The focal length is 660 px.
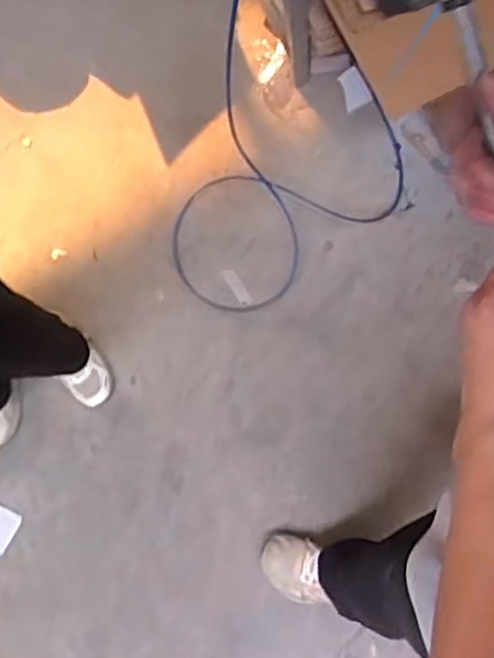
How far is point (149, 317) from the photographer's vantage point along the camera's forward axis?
5.270ft

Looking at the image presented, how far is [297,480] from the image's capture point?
4.874 feet

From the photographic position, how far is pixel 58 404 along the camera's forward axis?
1555mm

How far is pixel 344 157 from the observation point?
63.19 inches

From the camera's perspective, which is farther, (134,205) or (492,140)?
(134,205)

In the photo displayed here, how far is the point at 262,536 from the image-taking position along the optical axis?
147.4 cm

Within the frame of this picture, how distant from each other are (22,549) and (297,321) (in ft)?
2.646

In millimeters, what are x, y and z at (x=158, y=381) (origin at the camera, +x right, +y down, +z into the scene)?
(-202, 115, 1577)

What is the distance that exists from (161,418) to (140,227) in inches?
18.32

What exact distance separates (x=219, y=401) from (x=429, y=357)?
1.668 ft

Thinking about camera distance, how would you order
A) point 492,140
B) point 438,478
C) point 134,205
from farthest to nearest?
point 134,205, point 438,478, point 492,140

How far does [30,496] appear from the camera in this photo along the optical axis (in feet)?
5.246

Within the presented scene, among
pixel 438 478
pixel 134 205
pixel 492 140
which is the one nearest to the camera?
pixel 492 140

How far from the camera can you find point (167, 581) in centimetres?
149.7

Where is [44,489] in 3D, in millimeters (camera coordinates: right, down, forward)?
(-456, 355, 1587)

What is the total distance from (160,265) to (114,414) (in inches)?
14.27

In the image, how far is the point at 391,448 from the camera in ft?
4.861

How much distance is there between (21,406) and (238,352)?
0.505 meters

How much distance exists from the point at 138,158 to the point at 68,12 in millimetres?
515

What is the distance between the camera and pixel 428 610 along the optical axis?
615 mm

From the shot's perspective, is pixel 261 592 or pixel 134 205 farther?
pixel 134 205

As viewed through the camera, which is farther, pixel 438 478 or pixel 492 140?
pixel 438 478

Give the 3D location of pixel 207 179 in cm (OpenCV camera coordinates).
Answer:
(-9.7, -37.3, 160.6)
